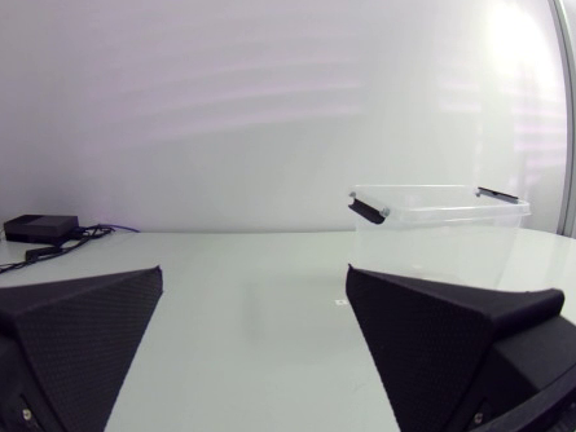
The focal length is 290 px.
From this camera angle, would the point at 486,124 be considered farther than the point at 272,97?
Yes

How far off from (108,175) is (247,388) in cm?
72.5

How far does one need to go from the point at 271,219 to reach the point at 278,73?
404mm

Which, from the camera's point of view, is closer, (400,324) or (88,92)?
(400,324)

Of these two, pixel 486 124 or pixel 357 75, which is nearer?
pixel 357 75

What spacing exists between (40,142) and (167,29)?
54.5 centimetres

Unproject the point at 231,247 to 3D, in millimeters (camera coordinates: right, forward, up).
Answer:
(-135, 688, -76)

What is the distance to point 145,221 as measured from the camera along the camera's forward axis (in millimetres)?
777

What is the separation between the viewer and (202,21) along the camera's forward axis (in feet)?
2.143

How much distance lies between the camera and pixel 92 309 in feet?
0.204

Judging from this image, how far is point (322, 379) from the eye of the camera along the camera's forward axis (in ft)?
0.965

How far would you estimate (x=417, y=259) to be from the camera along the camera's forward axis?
0.358 metres

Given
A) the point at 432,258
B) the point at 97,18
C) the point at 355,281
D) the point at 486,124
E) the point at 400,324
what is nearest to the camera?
the point at 400,324

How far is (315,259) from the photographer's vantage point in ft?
2.088

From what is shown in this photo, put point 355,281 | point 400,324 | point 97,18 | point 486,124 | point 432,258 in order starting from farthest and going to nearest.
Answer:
point 486,124 → point 97,18 → point 432,258 → point 355,281 → point 400,324

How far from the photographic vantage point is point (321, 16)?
0.688m

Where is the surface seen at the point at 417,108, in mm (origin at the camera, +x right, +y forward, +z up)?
(401, 789, 318)

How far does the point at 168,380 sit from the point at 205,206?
56.8 cm

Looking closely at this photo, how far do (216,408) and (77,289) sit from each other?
10.03 inches

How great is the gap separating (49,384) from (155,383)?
0.925ft

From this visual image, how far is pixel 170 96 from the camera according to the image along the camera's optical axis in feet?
2.295

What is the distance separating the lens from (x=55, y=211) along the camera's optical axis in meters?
0.729

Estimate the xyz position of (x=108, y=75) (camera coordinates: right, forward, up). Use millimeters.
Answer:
(-507, 654, 402)
